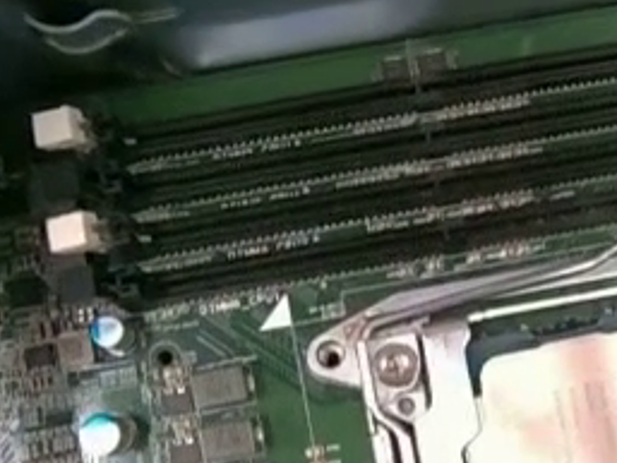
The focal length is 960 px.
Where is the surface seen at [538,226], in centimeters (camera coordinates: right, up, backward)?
(4.6, 0.1, -18.9)

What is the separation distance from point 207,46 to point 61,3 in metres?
0.03

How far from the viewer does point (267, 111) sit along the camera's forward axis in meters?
0.20

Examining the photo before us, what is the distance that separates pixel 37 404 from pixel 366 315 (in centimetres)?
6.7

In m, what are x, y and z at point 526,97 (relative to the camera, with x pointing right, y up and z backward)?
(0.045, 0.028, -0.198)

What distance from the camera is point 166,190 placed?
7.82 inches

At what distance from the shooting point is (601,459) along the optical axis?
0.17 m

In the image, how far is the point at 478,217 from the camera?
190mm

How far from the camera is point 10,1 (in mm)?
178

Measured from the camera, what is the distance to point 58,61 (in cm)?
19.9

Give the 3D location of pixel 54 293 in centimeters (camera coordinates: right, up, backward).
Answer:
(-5.0, -1.3, -20.1)

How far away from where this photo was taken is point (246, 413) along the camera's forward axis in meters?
0.19

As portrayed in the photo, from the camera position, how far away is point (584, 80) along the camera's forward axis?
0.644 ft

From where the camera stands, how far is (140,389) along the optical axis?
194 millimetres

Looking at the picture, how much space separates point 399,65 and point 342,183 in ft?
0.09

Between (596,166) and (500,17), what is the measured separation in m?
0.04

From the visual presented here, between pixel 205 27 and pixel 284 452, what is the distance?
0.09m
